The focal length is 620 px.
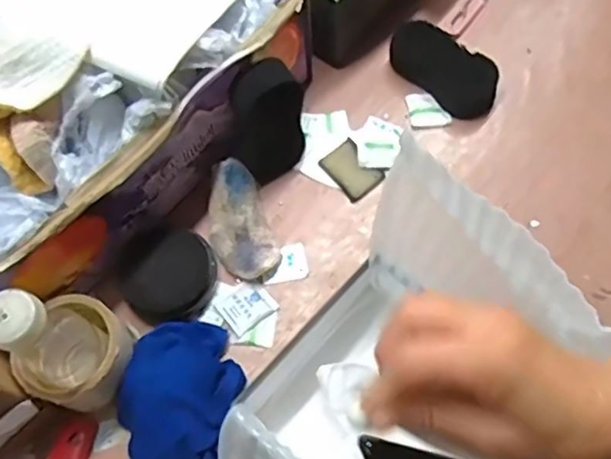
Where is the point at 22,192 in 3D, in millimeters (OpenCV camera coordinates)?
(-231, -30, 508)

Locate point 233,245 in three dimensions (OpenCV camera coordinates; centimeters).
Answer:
(-7.2, 1.5, 61.8)

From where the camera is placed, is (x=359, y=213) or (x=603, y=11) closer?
(x=359, y=213)

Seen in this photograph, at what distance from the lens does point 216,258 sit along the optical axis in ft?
2.048

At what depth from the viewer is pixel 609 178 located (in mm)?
645

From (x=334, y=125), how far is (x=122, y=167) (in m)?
0.253

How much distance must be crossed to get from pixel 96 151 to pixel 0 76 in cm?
9.2

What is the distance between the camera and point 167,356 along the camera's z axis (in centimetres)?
54.4

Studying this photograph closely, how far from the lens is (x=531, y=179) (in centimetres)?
65.0

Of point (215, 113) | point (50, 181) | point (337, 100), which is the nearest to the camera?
point (50, 181)

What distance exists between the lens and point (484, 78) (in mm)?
666

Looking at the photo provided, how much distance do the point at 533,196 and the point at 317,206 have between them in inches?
8.83

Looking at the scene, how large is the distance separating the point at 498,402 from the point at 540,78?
51.7cm

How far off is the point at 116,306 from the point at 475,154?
1.306 feet

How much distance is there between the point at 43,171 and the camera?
0.509m

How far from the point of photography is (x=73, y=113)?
1.675ft

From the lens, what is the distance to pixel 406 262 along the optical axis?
509mm

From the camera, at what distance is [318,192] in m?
0.652

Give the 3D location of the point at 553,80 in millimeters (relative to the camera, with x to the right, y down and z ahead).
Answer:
(277, -167, 691)

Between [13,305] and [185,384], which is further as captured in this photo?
[185,384]

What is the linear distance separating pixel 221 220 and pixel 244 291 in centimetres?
7.6

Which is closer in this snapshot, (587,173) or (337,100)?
(587,173)

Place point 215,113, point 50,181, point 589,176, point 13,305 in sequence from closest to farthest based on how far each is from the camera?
1. point 13,305
2. point 50,181
3. point 215,113
4. point 589,176
